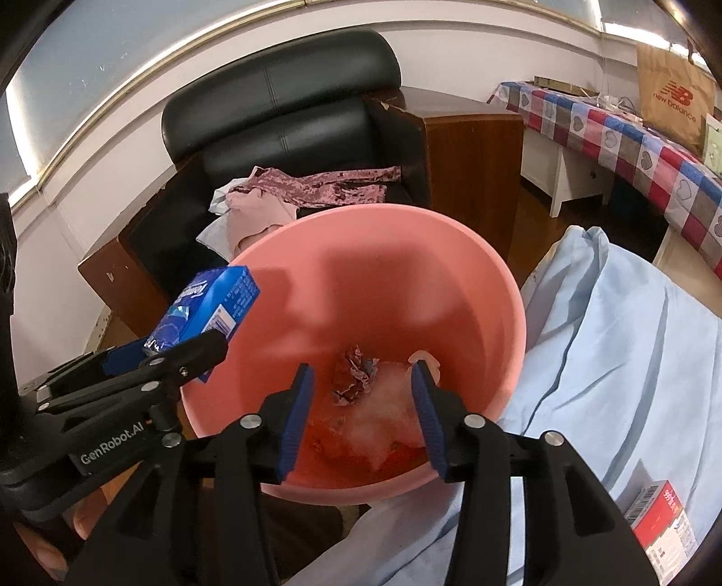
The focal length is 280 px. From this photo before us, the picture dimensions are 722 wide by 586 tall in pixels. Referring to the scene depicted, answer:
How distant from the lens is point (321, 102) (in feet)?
2.234

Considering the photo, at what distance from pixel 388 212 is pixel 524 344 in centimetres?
15.7

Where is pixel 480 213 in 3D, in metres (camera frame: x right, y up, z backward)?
(0.212, 0.151, -0.452)

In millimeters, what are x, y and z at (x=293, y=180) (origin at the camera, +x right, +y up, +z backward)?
(-177, 301, -657)

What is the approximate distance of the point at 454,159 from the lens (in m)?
0.374

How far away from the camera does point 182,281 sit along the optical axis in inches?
20.40

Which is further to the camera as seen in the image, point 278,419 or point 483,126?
point 483,126

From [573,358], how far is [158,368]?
8.53 inches

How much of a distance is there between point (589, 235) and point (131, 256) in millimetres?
674

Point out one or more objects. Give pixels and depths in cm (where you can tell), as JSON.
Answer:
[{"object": "crumpled wrapper", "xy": [354, 369], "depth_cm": 33.4}, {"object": "pack", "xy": [203, 310], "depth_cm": 13.7}, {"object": "basin", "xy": [406, 252], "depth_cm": 24.6}, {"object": "light blue bedding", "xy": [608, 360]}]

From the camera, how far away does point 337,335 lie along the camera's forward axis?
32.2 cm

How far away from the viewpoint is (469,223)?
1.526 ft

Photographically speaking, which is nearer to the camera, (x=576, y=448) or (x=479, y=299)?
(x=576, y=448)

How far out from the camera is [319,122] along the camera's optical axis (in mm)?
690

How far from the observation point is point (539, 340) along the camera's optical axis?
149 mm

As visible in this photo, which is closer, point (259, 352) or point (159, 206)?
point (259, 352)

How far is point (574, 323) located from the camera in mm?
144

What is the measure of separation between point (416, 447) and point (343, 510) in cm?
28.2
